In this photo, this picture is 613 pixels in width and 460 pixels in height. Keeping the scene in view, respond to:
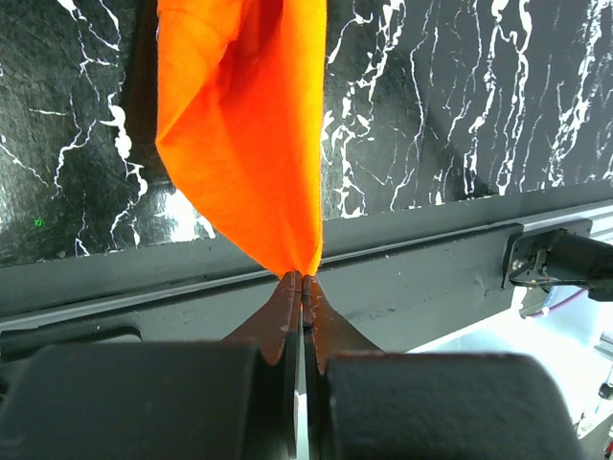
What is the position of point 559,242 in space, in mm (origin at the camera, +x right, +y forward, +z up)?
(322, 472, -12)

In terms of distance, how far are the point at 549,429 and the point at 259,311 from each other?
0.078 metres

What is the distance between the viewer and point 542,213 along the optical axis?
0.492 m

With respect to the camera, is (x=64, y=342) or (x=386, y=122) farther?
(x=386, y=122)

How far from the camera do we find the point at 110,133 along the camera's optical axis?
20.7 cm

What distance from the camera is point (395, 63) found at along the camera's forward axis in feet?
0.957

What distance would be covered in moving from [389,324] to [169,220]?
24.1 centimetres

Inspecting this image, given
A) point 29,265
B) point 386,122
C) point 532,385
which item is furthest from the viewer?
point 386,122

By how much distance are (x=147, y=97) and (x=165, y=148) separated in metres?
0.040

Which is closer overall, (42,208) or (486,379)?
(486,379)

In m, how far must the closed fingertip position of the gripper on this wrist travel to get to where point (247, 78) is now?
0.118

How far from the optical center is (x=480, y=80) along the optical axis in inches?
13.64

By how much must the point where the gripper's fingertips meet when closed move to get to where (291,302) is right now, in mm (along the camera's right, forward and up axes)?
(-3, -40, -1)

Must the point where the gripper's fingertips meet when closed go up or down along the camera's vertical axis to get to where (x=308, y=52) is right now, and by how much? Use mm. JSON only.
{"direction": "up", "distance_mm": 101}

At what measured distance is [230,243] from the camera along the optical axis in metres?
0.268

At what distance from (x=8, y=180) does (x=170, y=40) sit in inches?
4.34

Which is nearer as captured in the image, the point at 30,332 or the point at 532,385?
the point at 532,385

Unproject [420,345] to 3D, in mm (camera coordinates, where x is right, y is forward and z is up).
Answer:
(125, 415, -125)

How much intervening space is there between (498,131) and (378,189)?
0.163 metres

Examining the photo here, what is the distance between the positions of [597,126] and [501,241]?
217 millimetres

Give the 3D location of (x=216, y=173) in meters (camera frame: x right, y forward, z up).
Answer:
(-0.048, 0.198, 0.032)

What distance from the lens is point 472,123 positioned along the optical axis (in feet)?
1.177

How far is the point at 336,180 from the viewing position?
0.296 meters

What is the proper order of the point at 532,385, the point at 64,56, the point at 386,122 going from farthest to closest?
the point at 386,122
the point at 64,56
the point at 532,385

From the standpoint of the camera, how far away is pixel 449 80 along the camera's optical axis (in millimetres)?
327

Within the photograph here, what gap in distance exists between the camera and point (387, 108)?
301 mm

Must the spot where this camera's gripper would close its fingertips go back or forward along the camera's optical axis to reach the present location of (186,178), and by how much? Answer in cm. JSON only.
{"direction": "forward", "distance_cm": 4.9}
